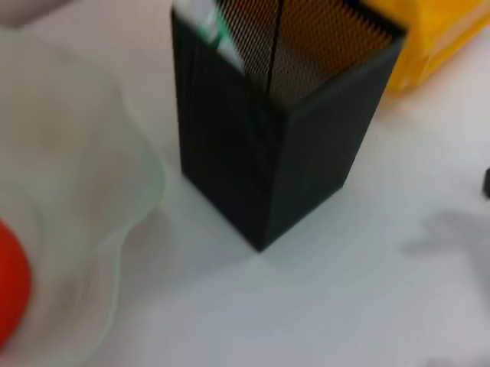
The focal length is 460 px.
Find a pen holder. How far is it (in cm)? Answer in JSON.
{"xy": [269, 138], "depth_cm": 18.4}
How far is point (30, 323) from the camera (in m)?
0.227
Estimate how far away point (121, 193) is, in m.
0.232
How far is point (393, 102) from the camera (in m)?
0.326
